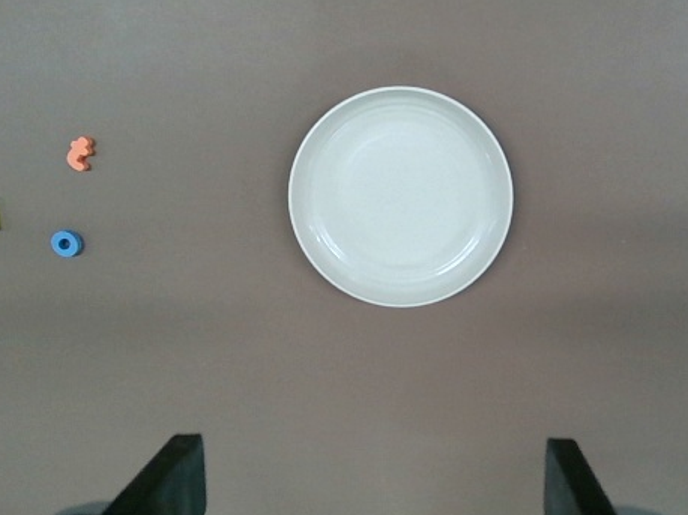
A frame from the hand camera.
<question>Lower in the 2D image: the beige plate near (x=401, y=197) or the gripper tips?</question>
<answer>the gripper tips</answer>
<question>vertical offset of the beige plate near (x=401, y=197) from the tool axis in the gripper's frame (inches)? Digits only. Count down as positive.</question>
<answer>-2.2</answer>
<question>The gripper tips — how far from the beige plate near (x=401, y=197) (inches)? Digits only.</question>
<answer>15.2</answer>
